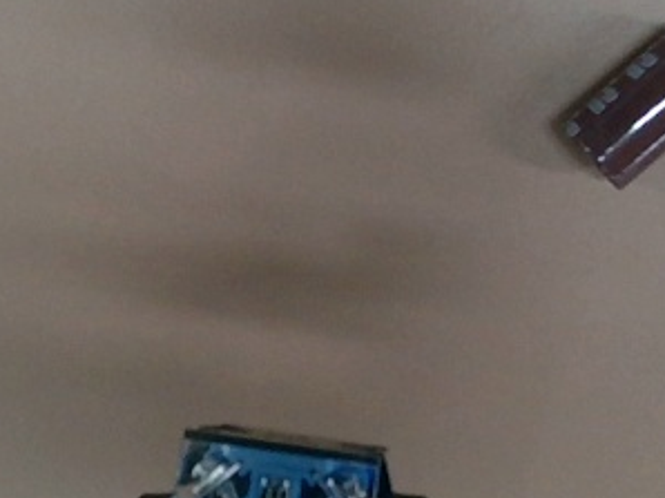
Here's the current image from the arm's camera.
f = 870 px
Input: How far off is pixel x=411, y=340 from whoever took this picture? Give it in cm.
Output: 34.1 centimeters
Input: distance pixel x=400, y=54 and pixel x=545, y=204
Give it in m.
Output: 0.077 meters
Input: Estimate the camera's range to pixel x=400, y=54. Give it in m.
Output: 0.303 meters
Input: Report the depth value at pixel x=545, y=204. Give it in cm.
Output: 31.9 centimeters
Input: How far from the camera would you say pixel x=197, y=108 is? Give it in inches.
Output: 12.4 inches
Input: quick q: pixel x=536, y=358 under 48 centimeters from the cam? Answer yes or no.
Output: Yes
